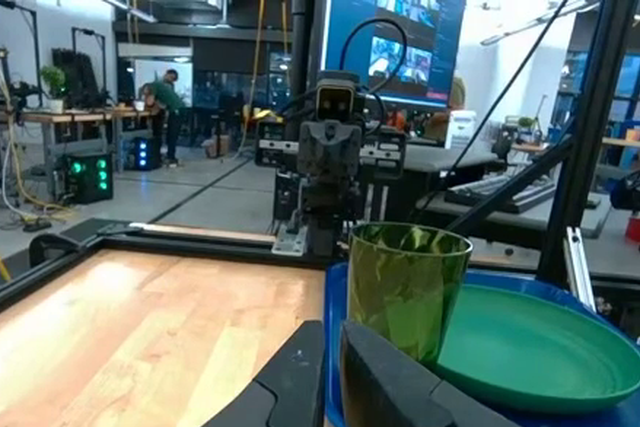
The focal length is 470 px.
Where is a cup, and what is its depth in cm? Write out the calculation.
Position in the image: (408, 257)
Opposite edges: (348, 272), (454, 305)
Apparent size = √((454 - 348)² + (305 - 272)²) = 111 px
Real size ≈ 8.1 cm
Distance = focal length × real size / apparent size = 470 × 8.1 / 111 = 34.3 cm
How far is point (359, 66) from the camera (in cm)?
101.8
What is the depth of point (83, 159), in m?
4.126
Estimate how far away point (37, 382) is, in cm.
41.4
